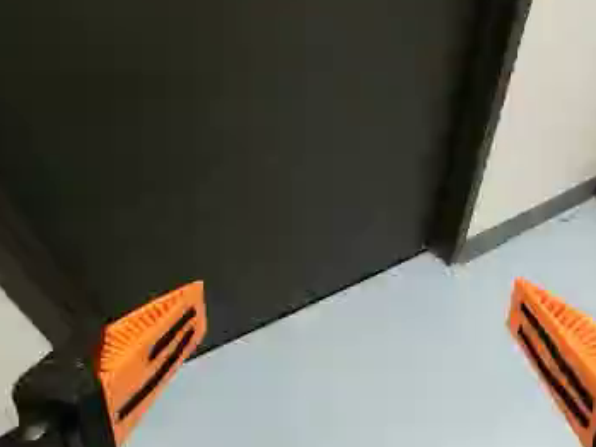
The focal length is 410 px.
Input: Checking: how far is the point at (19, 16) from my camera right now?
Options: 79.9 centimeters | 36.3 centimeters | 53.9 centimeters | 24.5 centimeters
Output: 53.9 centimeters
Input: Assess if the point at (381, 297) is at a larger distance from the camera than the point at (253, 173).
Options: Yes | No
Output: Yes
Input: closest to cam between the point at (164, 5) and the point at (350, 164)?
Options: the point at (350, 164) | the point at (164, 5)
Output: the point at (164, 5)
